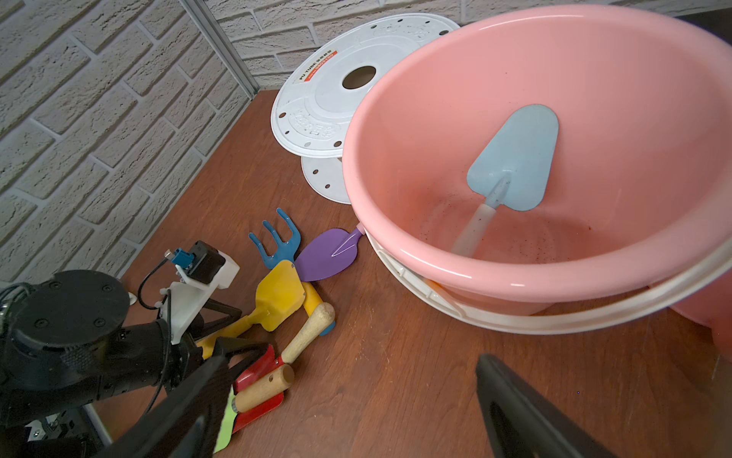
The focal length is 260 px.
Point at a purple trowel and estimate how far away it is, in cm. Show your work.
Position in the image: (326, 256)
Edges: (321, 234), (341, 271)
Apparent span = sqrt((341 - 321)^2 + (271 - 234)^2) = 42 px
True span: about 6.4 cm
Distance = focal length * true span / apparent span = 260 * 6.4 / 42 = 39.6 cm
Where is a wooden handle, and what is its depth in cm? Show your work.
Position in the image: (275, 382)
Edges: (233, 409), (293, 371)
Apparent span = sqrt((293 - 233)^2 + (409 - 371)^2) = 71 px
True span: about 8.3 cm
Distance = focal length * true span / apparent span = 260 * 8.3 / 71 = 30.4 cm
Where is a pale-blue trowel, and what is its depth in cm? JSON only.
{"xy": [509, 170], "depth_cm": 25.4}
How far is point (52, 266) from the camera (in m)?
0.514
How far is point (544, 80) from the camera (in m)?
0.206
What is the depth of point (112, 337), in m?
0.232
